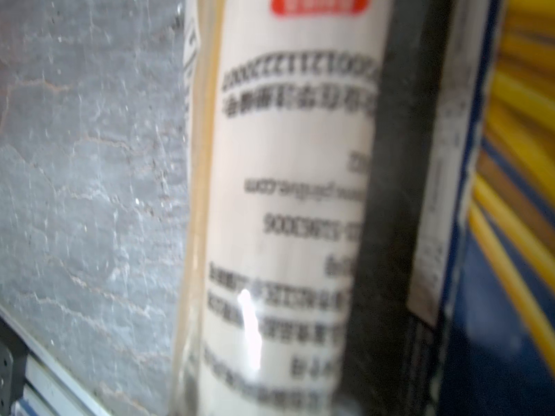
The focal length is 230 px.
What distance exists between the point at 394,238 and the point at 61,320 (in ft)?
0.758

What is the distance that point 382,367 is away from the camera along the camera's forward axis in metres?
0.096

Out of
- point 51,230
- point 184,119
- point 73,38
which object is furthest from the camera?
point 51,230

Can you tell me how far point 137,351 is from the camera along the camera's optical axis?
138 millimetres

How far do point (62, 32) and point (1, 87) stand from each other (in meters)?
0.089

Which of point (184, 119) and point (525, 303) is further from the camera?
point (184, 119)

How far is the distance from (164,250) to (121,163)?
0.057 meters

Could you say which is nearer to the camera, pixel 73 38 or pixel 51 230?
pixel 73 38

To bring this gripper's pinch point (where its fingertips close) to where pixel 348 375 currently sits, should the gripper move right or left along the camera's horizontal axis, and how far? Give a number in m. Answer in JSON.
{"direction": "right", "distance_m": 0.040}

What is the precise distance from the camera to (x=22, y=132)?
16.0cm

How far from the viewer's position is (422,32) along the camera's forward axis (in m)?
0.084

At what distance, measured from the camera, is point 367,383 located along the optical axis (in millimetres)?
98

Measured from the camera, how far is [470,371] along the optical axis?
57 mm

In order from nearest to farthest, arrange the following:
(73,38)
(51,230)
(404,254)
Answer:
(404,254) < (73,38) < (51,230)

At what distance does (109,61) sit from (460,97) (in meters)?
0.167

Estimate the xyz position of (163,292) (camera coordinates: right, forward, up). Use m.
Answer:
(-0.066, 0.128, -0.045)

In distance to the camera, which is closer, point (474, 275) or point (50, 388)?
point (474, 275)

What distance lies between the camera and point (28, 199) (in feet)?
0.536

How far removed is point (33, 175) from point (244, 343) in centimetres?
22.5

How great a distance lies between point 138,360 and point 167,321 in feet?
0.128

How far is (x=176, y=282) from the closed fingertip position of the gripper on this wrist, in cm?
5.6

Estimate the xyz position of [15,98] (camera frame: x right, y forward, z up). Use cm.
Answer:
(-20.4, 15.9, 8.0)

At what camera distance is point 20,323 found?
181 mm

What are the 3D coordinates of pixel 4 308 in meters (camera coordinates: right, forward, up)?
(-0.253, 0.188, -0.088)

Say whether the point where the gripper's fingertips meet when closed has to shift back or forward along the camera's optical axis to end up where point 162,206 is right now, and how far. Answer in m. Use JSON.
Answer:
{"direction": "forward", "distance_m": 0.030}

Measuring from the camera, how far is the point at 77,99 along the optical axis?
0.138 metres

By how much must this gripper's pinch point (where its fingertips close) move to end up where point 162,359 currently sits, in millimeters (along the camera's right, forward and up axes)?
(-57, 39, -34)
